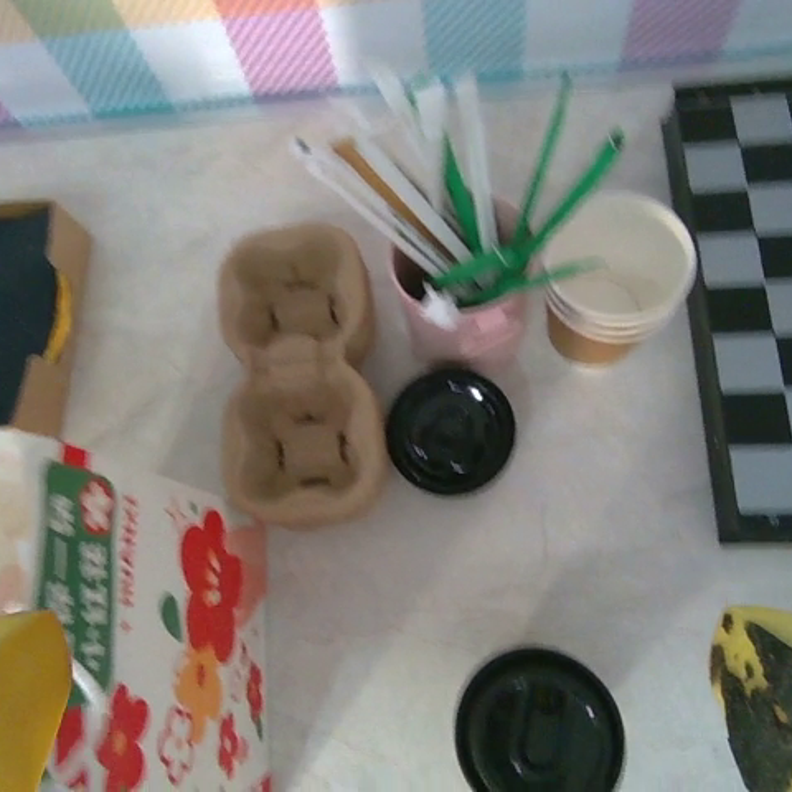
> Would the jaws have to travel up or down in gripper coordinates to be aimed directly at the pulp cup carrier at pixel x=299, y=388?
down
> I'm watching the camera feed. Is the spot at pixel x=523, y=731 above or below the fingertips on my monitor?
below
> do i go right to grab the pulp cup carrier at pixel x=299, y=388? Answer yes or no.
no
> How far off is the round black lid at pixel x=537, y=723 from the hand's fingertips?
29.2 centimetres
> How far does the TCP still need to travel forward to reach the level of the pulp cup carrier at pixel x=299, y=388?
33.3 centimetres
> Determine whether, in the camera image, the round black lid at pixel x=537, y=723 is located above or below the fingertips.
below
